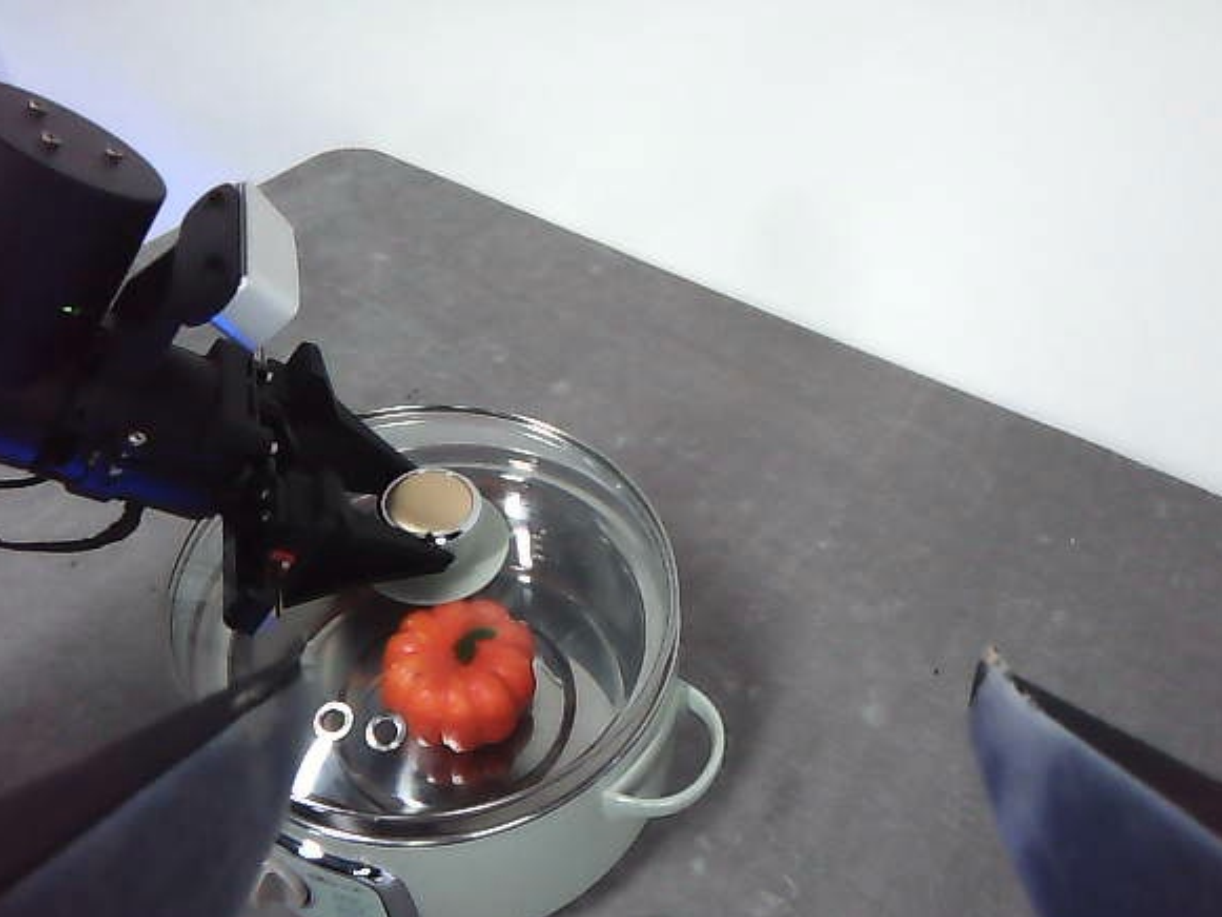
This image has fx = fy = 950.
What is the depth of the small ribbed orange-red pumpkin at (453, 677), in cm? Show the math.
True size: about 7.9 cm
Edge pixels: (379, 677), (535, 677)
Apparent size = 535 - 379 = 156 px
Distance = focal length * true size / apparent size = 950 * 7.9 / 156 = 48.1 cm
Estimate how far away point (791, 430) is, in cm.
77.4
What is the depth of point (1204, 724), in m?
0.609
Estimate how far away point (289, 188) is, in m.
0.975
